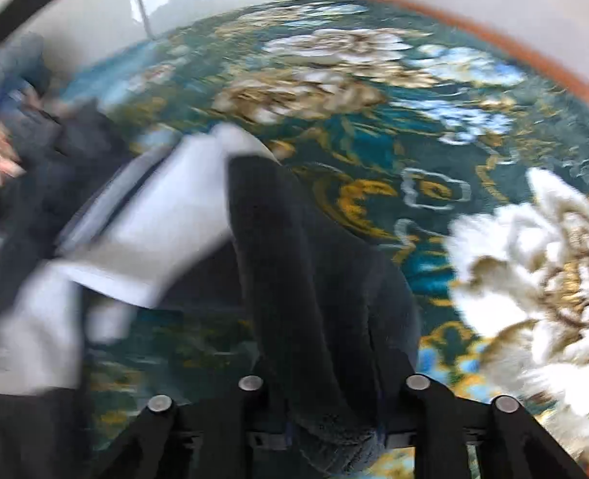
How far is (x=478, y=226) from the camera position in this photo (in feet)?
0.607

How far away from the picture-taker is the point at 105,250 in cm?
20.7

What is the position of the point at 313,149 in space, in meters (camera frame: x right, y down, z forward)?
(0.016, -0.083, 0.267)

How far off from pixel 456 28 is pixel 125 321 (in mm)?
898

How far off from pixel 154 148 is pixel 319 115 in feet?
0.669

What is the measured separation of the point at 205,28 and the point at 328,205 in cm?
102.9

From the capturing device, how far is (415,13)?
68.2 cm

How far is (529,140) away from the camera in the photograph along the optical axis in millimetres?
236

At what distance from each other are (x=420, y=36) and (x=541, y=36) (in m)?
1.123

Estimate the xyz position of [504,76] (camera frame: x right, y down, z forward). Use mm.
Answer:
(336, -280, 349)

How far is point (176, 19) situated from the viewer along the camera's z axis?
1.244 m

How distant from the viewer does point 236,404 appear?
2.73 inches

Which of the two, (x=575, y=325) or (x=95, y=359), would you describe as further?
(x=95, y=359)

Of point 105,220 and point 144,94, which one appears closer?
point 105,220

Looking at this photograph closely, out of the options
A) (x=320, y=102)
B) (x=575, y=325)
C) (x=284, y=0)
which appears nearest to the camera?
(x=575, y=325)

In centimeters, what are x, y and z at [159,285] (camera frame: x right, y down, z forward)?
(-8.3, 2.7, 16.7)

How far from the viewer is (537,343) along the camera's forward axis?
129 millimetres

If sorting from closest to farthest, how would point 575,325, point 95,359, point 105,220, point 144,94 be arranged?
point 575,325, point 95,359, point 105,220, point 144,94

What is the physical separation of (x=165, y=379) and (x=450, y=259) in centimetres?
19.6

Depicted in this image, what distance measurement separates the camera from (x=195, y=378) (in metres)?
0.155

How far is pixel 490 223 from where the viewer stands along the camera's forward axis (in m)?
0.185

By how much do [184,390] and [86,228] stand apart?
17.1 centimetres

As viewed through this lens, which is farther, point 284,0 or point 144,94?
point 284,0
